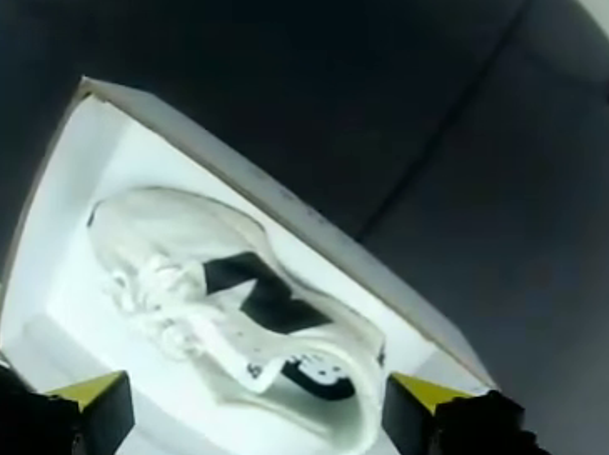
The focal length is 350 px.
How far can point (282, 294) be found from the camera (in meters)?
0.257

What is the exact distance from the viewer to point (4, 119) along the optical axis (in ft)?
0.940

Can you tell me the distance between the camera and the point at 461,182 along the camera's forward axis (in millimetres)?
292

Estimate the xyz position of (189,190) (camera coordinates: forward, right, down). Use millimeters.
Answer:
(295, -100, -33)

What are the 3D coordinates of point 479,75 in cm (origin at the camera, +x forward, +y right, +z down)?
(27.1, 16.2, -13.7)

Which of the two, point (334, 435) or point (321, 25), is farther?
point (321, 25)

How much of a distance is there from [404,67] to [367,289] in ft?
0.626

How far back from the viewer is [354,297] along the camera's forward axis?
310 millimetres

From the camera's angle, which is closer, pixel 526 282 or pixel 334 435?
pixel 334 435

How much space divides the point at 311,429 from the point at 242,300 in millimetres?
116

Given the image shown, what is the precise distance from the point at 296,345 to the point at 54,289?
0.288 m

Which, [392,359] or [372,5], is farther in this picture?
[392,359]

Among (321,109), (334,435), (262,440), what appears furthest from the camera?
(262,440)

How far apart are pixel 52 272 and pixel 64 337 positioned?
0.275 feet

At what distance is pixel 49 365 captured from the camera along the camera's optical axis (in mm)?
280

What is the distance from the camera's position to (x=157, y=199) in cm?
26.2

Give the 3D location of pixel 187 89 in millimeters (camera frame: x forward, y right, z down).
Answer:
(282, -99, -124)

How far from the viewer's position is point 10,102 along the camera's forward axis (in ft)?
0.926

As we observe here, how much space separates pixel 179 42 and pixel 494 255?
0.352 metres

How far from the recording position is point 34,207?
8.32 inches

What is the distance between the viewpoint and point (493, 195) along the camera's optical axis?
0.293m

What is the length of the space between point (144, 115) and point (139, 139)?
100 mm

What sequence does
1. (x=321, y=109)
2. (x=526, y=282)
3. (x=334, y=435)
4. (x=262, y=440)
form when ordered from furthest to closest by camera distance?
(x=262, y=440) > (x=526, y=282) > (x=321, y=109) > (x=334, y=435)
